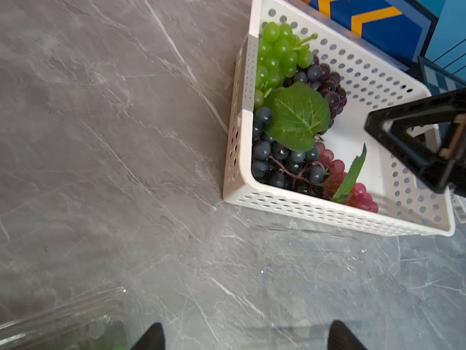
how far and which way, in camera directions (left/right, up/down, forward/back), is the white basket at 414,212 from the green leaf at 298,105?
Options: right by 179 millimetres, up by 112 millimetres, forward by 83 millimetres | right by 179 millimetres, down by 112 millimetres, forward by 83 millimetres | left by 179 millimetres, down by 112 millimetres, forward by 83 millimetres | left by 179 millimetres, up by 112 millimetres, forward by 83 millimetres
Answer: right by 179 millimetres, down by 112 millimetres, forward by 83 millimetres
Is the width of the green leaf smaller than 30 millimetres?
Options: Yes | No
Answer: No
